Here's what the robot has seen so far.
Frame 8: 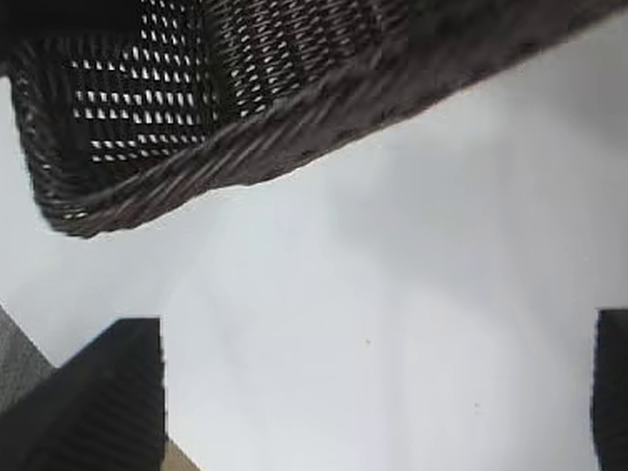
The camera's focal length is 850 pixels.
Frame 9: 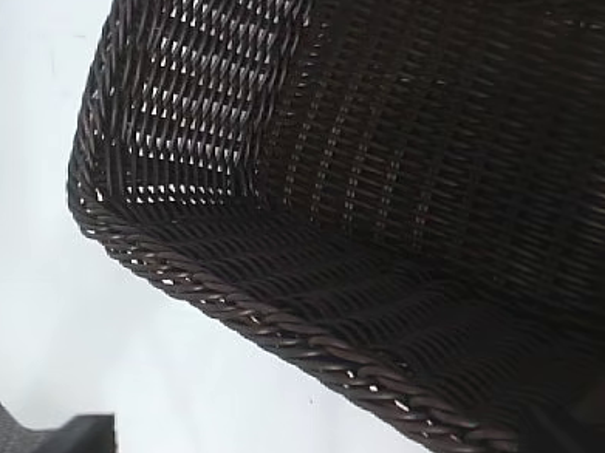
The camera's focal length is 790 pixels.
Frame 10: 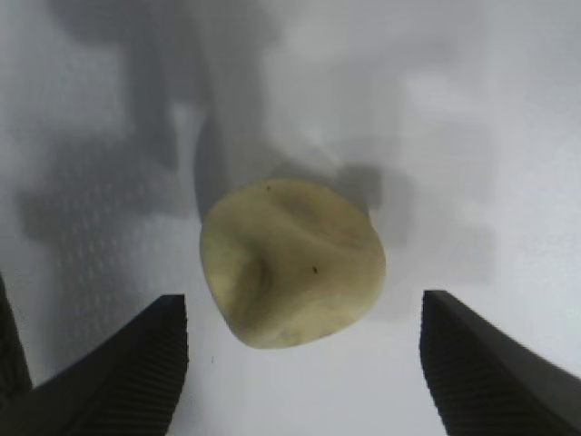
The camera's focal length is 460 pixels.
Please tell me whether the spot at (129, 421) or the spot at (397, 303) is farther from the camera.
spot at (397, 303)
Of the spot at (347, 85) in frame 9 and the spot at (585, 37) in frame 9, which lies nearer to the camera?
spot at (585, 37) in frame 9
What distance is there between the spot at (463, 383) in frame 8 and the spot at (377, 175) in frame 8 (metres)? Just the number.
0.106
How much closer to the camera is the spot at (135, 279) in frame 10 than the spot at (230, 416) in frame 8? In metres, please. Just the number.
0.224
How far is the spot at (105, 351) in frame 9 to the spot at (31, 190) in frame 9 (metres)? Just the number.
0.164
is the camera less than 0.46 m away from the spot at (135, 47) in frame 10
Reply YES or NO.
YES
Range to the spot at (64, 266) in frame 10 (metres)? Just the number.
0.215
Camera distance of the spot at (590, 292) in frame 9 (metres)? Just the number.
0.308
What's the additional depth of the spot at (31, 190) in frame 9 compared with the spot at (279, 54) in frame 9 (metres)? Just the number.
0.156
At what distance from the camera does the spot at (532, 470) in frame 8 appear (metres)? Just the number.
0.330
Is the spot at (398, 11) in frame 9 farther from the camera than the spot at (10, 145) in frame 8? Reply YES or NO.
NO
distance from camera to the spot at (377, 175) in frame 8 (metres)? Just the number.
0.403
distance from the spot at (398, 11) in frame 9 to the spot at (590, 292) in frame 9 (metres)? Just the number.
0.174
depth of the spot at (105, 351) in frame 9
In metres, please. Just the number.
0.488
